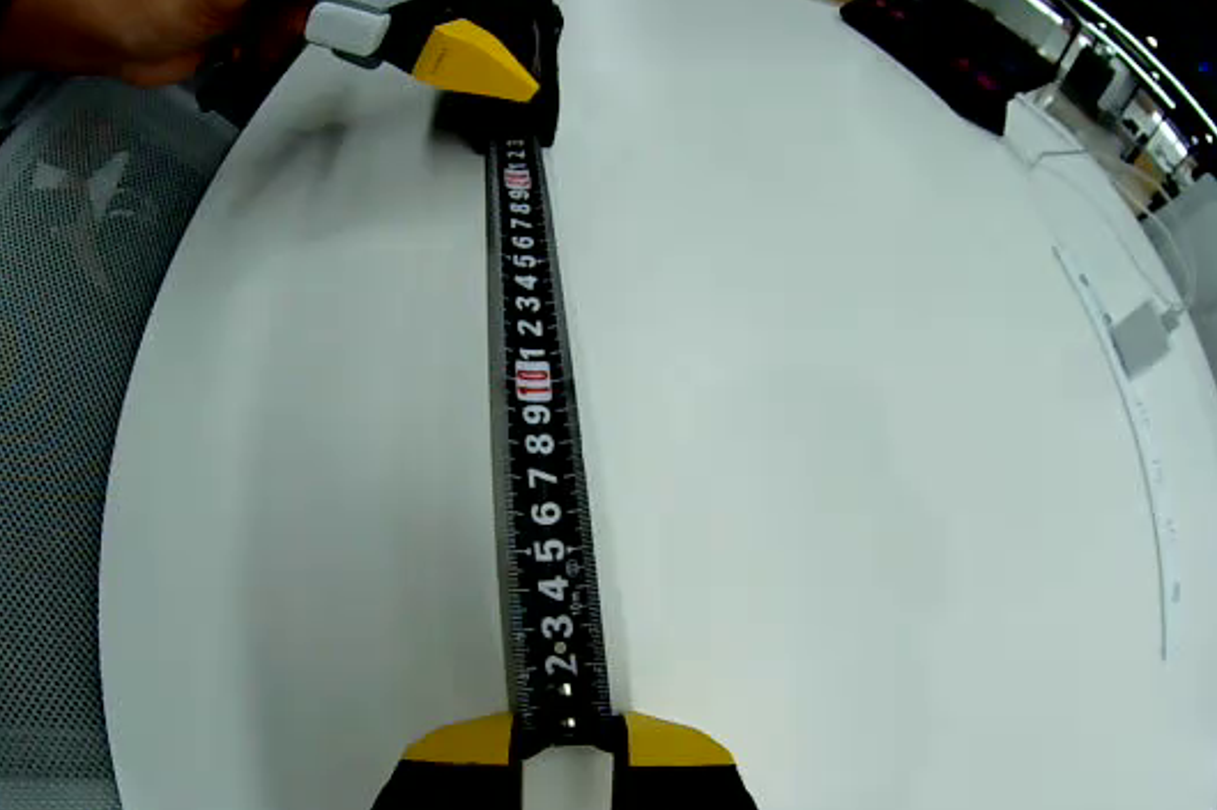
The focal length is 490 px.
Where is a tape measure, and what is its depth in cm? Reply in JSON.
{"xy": [546, 541], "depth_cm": 11.9}
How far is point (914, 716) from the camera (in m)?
0.117
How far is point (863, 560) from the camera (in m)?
0.133
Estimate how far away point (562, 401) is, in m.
0.132
